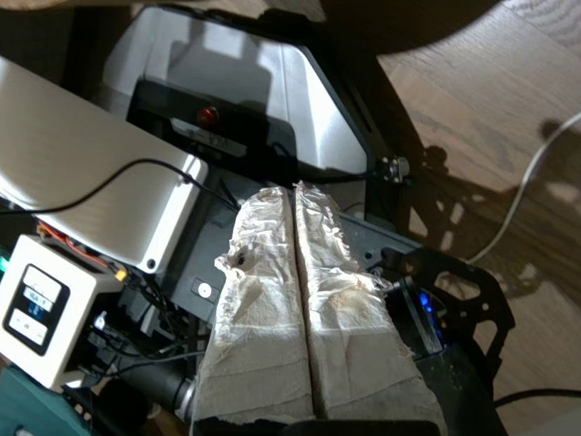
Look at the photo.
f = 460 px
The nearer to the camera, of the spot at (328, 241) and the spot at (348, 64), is the spot at (328, 241).
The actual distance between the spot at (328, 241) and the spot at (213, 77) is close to 21.6 inches.
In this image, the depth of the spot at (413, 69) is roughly 28.7 inches.
